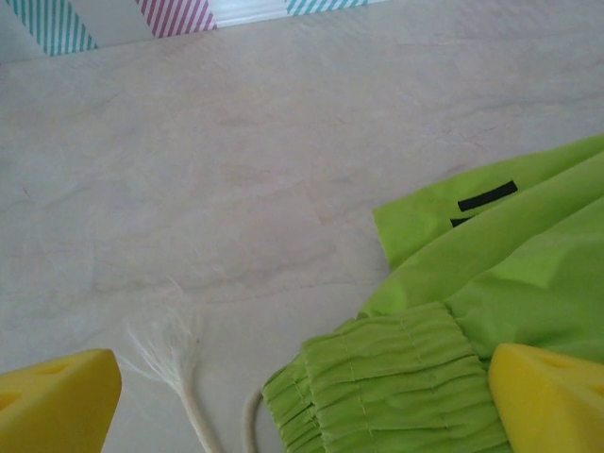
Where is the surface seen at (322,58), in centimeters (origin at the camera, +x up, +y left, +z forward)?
(15.6, -2.3, 33.9)

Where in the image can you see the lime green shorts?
(491, 284)

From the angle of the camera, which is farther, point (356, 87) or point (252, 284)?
point (356, 87)

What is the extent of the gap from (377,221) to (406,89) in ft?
0.495

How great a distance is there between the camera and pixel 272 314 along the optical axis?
0.193 metres

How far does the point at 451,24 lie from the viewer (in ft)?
1.067

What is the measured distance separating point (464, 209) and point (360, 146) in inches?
4.17

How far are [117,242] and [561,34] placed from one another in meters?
0.362

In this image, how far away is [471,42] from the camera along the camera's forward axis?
30.1 centimetres

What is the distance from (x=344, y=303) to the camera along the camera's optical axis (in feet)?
0.617

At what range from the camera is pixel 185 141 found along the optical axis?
12.11 inches

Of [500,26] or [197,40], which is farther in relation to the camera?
[197,40]

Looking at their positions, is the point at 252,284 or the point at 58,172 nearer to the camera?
the point at 252,284

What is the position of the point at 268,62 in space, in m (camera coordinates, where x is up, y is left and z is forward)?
(0.159, 0.028, 0.357)

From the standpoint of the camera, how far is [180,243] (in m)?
0.239

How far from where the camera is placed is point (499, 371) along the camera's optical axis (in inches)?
3.54

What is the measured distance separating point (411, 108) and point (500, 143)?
0.068 m

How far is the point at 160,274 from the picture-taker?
227 millimetres
